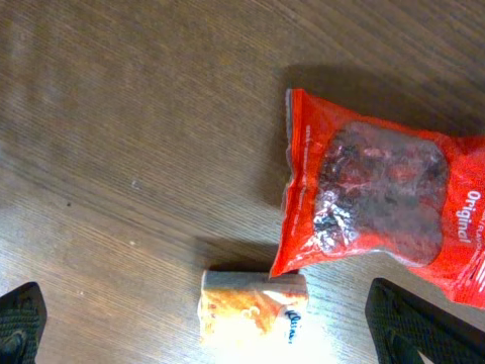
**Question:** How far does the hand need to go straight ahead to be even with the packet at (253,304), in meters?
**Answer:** Roughly 0.091 meters ahead of the tips.

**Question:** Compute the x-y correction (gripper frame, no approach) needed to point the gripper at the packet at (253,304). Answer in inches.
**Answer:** Shift 1.2 inches to the right and 3.9 inches down.

